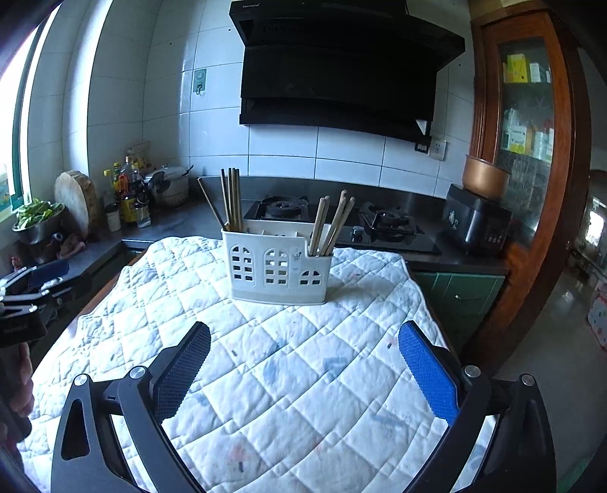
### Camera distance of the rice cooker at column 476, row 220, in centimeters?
Around 69.8 centimetres

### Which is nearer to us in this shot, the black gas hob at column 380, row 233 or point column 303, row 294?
Point column 303, row 294

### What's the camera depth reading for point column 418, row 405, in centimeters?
Around 25.5 centimetres

